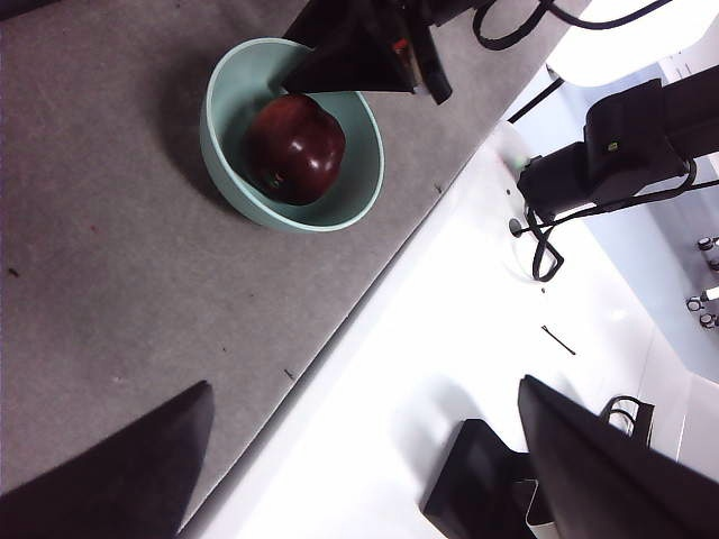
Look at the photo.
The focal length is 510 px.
**If you push the bowl seen at <221, 163> toward the centre of the photo, on which side of it are you, left or right?**
left

**Hit the bowl seen at <221, 163> sideways toward the nearest side edge of the frame. Which way is that, left or right?**
left

